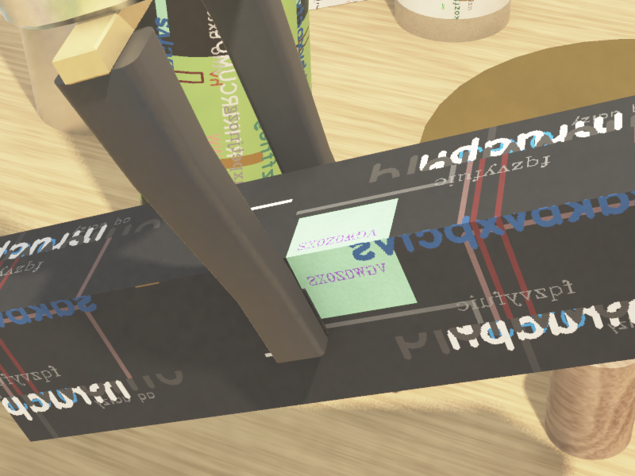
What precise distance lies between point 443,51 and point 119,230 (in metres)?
0.386

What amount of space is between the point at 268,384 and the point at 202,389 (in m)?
0.019

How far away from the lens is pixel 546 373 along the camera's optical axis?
0.459 metres

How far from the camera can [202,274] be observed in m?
0.281

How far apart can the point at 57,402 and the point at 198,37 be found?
15.2 cm

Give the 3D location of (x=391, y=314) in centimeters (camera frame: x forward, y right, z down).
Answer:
(27.7, 1.8, 1.8)

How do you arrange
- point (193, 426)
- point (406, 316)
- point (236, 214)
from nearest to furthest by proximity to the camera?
point (236, 214) < point (406, 316) < point (193, 426)

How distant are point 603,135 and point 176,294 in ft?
0.359

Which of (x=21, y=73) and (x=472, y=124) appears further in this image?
(x=21, y=73)

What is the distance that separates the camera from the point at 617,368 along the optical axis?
395 millimetres

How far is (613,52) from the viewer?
62.0 cm

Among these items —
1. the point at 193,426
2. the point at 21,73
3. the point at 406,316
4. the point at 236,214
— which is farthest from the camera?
the point at 21,73

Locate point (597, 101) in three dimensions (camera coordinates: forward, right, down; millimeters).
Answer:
(602, 146, -71)

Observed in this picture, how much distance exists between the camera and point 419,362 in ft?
0.935

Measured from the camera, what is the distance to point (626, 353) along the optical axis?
27.0cm

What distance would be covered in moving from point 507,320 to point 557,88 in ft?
1.171

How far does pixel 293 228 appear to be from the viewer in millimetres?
281

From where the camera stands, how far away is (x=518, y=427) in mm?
437

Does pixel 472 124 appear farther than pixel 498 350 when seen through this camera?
Yes

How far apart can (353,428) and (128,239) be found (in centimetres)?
16.3

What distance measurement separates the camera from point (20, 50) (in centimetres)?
68.1

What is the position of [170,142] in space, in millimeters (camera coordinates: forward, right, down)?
(227, -29, -19)

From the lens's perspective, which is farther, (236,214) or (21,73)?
(21,73)
